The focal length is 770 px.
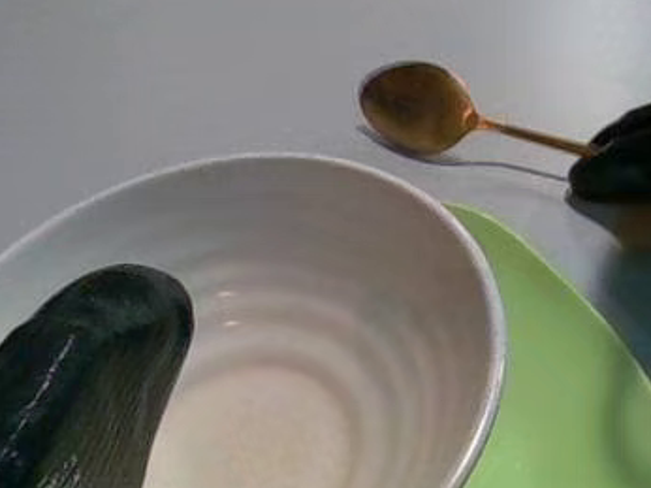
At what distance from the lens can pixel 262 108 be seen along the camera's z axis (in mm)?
389

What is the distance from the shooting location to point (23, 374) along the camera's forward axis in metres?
0.071

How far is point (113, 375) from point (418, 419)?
0.146 metres

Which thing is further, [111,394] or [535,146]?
[535,146]

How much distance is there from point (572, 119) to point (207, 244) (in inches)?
7.17

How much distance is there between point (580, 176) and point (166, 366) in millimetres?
238

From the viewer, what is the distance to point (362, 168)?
23.0 centimetres

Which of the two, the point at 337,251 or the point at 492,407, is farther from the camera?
the point at 337,251

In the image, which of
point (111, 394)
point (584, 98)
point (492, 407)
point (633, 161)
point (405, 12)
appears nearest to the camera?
point (111, 394)

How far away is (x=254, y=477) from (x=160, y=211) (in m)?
0.084

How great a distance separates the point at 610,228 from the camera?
0.283 metres

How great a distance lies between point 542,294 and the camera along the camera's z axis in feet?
0.826

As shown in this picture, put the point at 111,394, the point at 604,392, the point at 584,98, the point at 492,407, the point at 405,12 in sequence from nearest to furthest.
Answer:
the point at 111,394 < the point at 492,407 < the point at 604,392 < the point at 584,98 < the point at 405,12

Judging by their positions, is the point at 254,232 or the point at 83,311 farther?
the point at 254,232

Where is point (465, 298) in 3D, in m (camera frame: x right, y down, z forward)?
(0.038, 0.015, 0.206)

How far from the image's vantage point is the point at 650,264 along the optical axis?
266 millimetres

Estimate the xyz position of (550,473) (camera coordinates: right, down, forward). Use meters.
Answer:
(0.061, 0.062, 0.204)

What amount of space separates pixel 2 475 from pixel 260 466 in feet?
0.542

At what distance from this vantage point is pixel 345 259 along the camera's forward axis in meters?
0.238

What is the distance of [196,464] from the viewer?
0.223m

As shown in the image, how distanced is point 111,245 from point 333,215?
0.067 m

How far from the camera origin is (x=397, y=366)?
226mm

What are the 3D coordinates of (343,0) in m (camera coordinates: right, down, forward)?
(0.012, -0.147, 0.466)
